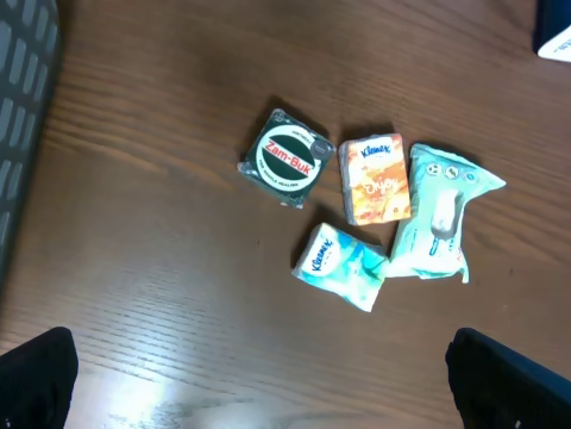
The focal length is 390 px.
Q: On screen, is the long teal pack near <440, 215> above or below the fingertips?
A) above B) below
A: A
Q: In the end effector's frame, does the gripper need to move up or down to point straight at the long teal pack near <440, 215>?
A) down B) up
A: A
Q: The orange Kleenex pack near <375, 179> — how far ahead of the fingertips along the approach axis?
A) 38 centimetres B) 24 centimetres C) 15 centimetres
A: B
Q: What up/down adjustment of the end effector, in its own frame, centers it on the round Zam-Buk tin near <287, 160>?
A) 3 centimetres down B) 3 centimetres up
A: A
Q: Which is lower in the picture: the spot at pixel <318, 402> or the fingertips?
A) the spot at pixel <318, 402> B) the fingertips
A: A
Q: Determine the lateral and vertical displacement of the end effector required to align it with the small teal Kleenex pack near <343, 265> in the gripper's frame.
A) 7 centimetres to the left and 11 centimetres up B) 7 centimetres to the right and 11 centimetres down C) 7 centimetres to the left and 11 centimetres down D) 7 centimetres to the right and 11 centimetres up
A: B
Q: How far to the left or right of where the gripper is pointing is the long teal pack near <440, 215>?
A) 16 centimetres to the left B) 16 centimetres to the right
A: B
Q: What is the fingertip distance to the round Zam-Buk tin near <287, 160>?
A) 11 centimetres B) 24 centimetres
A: B
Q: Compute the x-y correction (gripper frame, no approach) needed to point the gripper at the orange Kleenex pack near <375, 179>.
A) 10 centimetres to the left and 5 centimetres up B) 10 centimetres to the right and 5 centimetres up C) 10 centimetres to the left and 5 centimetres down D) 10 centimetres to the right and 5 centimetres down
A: D
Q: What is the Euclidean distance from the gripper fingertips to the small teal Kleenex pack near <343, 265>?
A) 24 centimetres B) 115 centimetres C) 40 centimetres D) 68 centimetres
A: A
